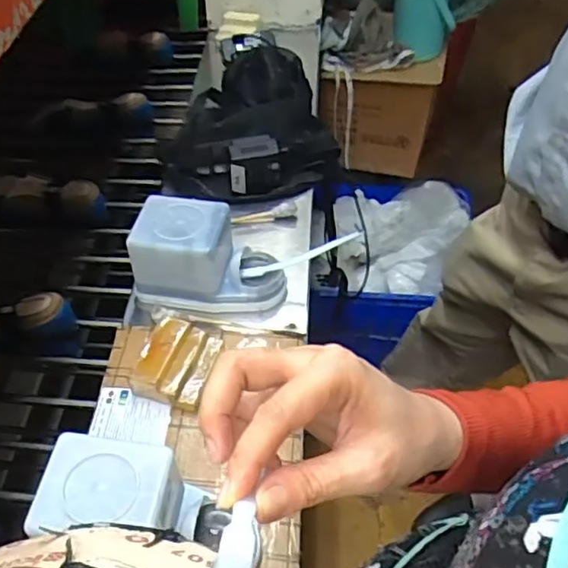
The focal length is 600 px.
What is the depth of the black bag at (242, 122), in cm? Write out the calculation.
Endpoints: (165, 150), (339, 150)
Real size ~ 29.1 cm
Apparent size = 339 - 165 = 174 px
Depth = focal length * real size / apparent size = 600 * 29.1 / 174 = 100.3 cm
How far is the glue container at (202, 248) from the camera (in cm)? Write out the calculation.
Endpoints: (133, 276), (285, 276)
Real size ~ 19.4 cm
Apparent size = 285 - 133 = 152 px
Depth = focal length * real size / apparent size = 600 * 19.4 / 152 = 76.6 cm
